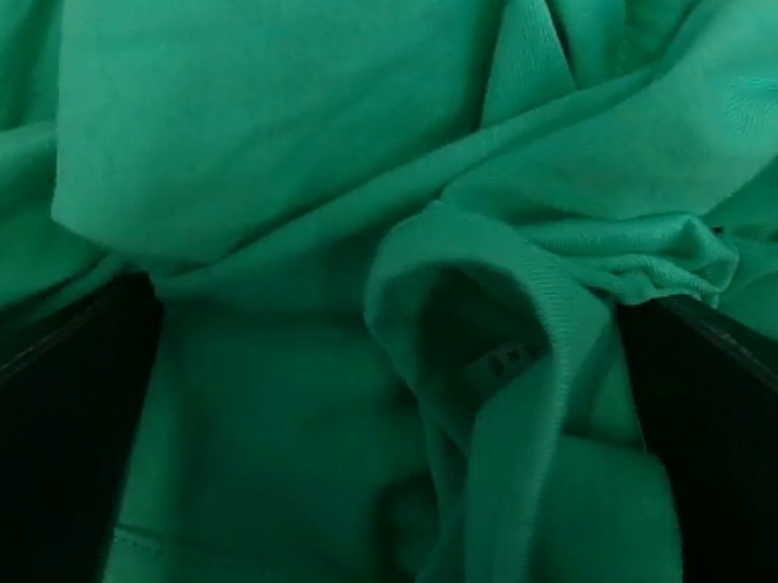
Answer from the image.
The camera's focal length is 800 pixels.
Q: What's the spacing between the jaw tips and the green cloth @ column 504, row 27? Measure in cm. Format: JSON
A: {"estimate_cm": 5.9}
